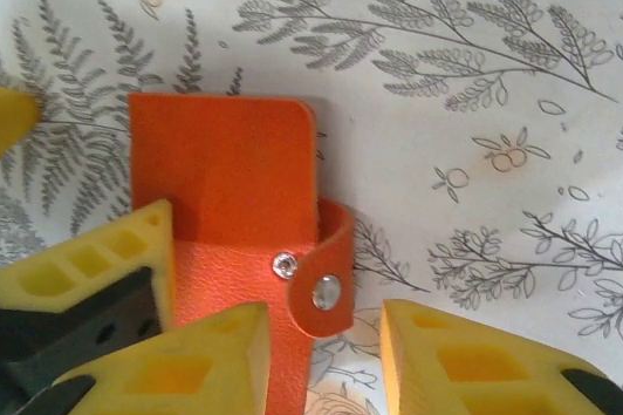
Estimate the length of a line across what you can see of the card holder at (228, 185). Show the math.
True size ≈ 10.1 cm
Opposite edges: (198, 95), (306, 386)
Size in the image = √((306 - 198)² + (386 - 95)²) = 310 px
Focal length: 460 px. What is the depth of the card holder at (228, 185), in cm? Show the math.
Depth = focal length · true size / size in the image = 460 · 10.1 / 310 = 15.0 cm
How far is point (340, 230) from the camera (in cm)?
13.4
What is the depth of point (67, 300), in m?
0.11
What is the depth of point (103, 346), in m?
0.11
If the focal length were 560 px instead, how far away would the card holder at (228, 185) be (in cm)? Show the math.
Depth = focal length · true size / size in the image = 560 · 10.1 / 310 = 18.2 cm
